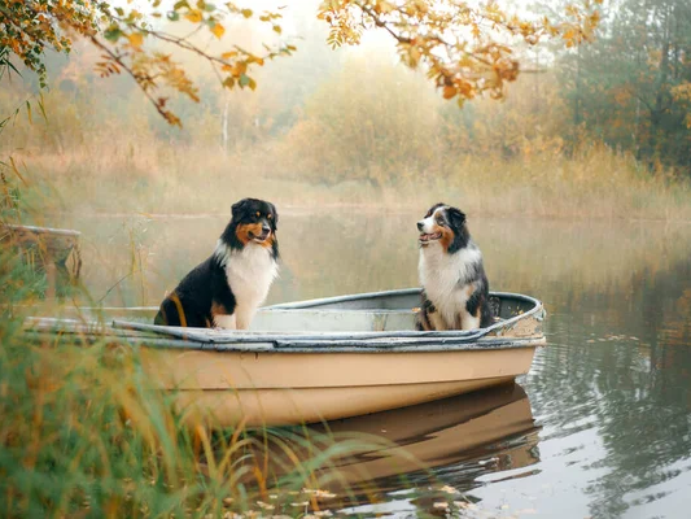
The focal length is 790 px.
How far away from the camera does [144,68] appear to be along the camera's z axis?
3.04 metres

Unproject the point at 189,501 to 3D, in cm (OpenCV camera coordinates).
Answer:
(-62, 97, 314)

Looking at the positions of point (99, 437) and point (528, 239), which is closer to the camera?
point (99, 437)

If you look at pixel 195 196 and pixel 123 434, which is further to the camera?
pixel 195 196

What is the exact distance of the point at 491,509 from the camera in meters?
4.11

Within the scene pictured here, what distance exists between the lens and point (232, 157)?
27.4m

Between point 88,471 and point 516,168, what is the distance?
71.1 feet

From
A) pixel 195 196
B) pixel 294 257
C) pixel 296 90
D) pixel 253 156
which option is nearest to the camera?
pixel 294 257

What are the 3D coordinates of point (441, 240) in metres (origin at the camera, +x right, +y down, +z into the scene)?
(0.73, -0.14, 5.99)

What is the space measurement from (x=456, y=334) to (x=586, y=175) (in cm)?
1719

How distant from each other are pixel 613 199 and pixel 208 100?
2238 centimetres

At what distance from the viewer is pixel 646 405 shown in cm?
620

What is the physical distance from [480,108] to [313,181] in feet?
24.2

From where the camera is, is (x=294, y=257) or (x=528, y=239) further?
(x=528, y=239)

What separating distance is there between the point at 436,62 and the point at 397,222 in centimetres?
2049

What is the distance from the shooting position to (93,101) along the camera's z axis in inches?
895

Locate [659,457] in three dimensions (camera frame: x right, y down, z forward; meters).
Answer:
(2.01, 1.27, 5.05)

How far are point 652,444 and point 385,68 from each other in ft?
87.7

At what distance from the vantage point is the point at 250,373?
468 centimetres

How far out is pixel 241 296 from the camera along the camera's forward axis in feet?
17.3

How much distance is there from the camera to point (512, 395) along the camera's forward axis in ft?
20.9

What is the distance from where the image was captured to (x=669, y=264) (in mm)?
14553

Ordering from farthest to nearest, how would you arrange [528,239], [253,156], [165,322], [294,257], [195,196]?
[253,156], [195,196], [528,239], [294,257], [165,322]
